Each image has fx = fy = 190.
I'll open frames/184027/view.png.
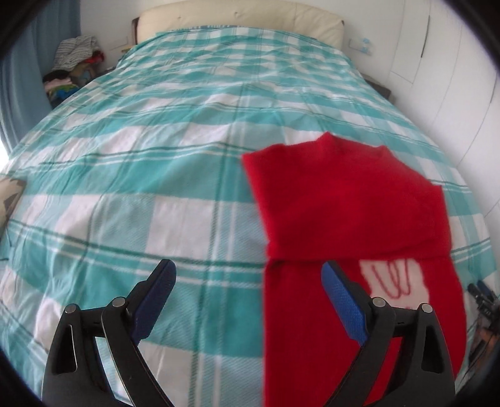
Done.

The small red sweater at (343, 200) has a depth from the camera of 23.8 cm.
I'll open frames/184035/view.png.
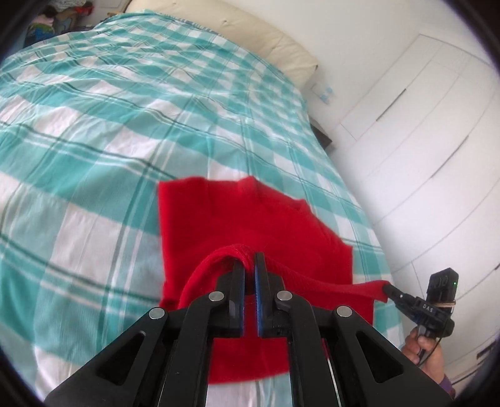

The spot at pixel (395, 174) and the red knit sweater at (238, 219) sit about 141.2 cm from each other.
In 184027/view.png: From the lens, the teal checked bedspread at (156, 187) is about 23.2 cm away.
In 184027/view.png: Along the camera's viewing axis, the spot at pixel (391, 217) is 21.9 cm out.
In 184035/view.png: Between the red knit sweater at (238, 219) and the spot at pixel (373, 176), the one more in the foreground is the red knit sweater at (238, 219).
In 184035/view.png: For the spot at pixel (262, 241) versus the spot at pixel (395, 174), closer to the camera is the spot at pixel (262, 241).
